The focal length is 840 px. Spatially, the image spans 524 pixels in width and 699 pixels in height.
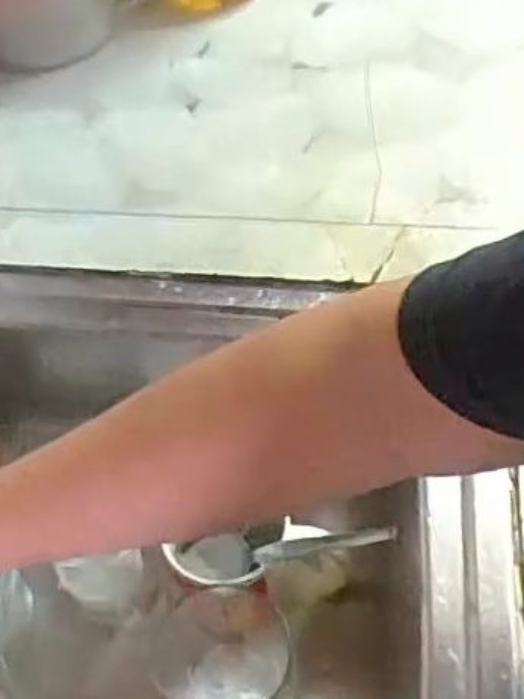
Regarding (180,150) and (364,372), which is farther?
(180,150)

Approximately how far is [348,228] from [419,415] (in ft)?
1.015

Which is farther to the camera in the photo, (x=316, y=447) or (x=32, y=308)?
(x=32, y=308)

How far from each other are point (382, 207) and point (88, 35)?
37.8 centimetres

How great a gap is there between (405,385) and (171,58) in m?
0.581

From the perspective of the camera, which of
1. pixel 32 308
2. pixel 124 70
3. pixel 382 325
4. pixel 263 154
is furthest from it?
pixel 124 70

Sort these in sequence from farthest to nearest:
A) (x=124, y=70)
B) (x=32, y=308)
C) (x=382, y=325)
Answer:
(x=124, y=70), (x=32, y=308), (x=382, y=325)

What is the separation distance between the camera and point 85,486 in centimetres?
32.7

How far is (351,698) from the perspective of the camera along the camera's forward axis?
51.4 centimetres

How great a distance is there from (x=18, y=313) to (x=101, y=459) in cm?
29.3

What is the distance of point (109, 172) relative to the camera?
691 millimetres

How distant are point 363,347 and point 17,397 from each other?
36.0 centimetres

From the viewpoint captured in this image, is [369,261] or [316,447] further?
[369,261]

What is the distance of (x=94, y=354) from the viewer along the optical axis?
1.925ft

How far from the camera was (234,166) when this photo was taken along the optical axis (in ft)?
2.259

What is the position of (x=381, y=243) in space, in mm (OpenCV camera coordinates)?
(85, -75, 608)

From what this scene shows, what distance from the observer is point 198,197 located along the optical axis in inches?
25.82

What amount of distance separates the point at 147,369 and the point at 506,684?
0.999ft

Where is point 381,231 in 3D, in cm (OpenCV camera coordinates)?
(8.5, -8.4, 61.2)

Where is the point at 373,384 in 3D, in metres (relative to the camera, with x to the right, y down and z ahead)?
(0.040, 0.013, 0.308)

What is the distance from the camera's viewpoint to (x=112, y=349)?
584mm

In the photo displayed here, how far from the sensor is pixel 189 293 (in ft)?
1.910

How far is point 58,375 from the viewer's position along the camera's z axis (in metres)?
0.591
